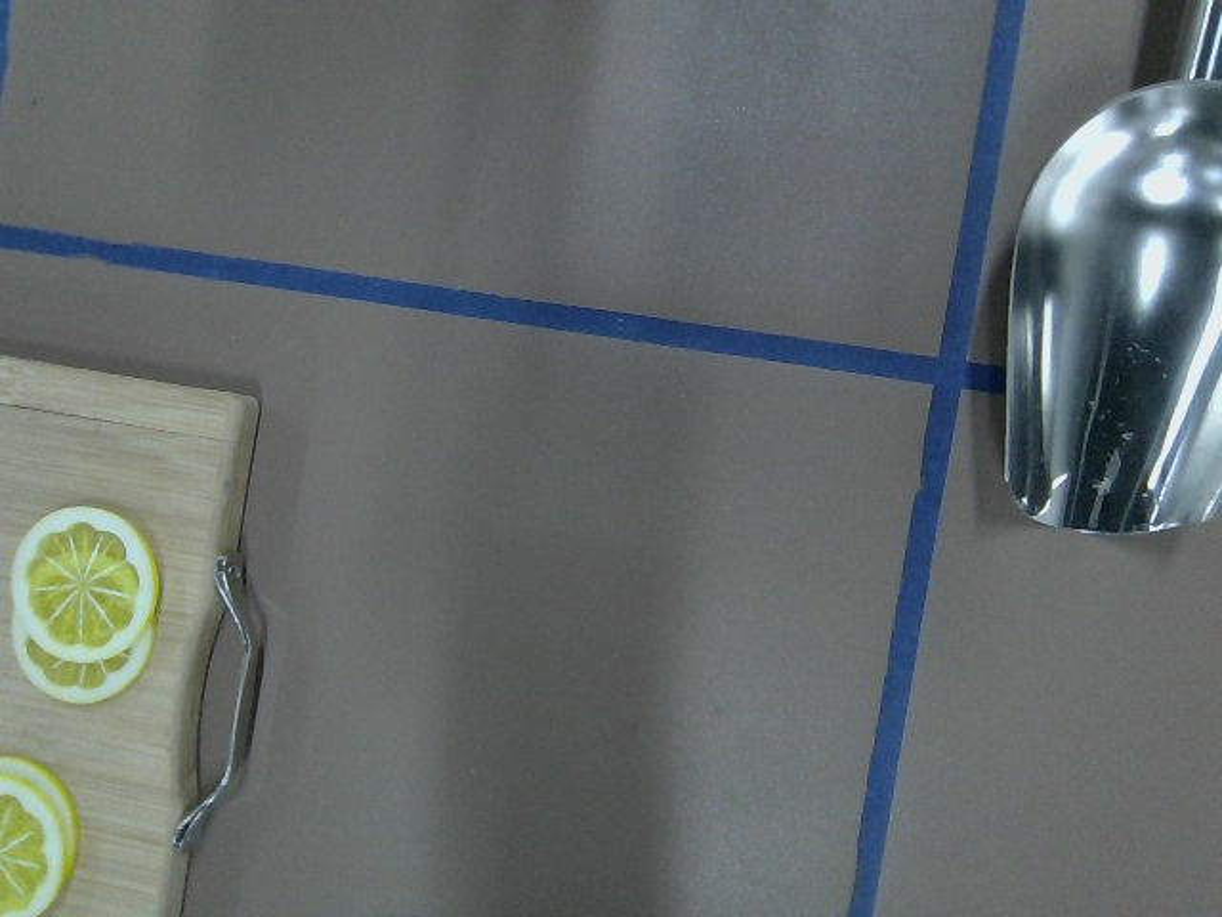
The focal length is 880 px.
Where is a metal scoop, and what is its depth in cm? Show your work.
Location: (1114, 362)
Opposite edges: (1114, 102), (1114, 532)
Span in pixels = 532 - 102 = 430 px
Real span ≈ 14.1 cm
Depth = focal length * real span / span in pixels = 880 * 14.1 / 430 = 28.9 cm
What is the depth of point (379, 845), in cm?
34.8
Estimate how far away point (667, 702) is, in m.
0.337
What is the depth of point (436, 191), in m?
0.347
